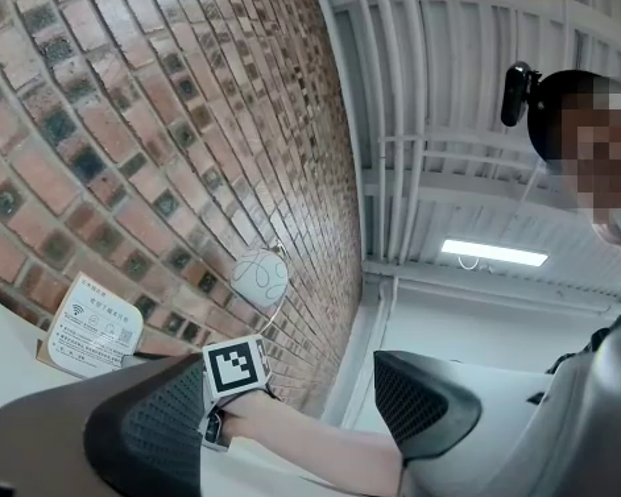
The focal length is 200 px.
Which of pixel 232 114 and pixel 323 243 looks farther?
pixel 323 243

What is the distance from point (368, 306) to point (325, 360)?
165.4 cm

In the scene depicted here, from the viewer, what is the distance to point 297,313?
952mm

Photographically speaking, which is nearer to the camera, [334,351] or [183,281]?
[183,281]

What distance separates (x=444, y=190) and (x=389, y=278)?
1.460 meters

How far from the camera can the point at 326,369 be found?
6.093ft

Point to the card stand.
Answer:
[95,324]

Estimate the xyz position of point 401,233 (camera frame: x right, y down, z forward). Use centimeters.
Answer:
(109.2, -17.6, 230.0)

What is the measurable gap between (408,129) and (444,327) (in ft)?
8.792

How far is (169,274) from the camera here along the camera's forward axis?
34.0 cm

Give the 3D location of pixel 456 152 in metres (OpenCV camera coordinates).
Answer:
(1.398, -0.910, 1.581)

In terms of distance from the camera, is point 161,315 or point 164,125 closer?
point 164,125

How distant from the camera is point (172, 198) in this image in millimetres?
326

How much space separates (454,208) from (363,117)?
4.855ft

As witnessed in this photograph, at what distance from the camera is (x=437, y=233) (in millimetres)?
2499

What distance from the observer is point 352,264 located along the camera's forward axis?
2.095m

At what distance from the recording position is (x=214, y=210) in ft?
1.400

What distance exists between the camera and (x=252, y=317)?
0.617m
